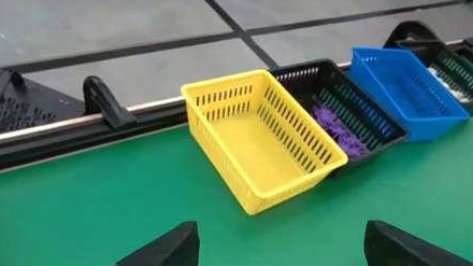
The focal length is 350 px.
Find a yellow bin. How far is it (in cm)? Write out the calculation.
Position in the image: (272, 152)
Edges: (212, 161), (296, 102)
Size in pixels = √((296 − 212)² + (161 − 102)²) = 103 px
Physical size ≈ 10.8 cm
Depth = focal length × physical size / size in pixels = 350 × 10.8 / 103 = 36.7 cm
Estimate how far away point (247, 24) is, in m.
2.119
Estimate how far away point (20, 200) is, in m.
0.289
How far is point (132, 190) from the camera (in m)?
0.322
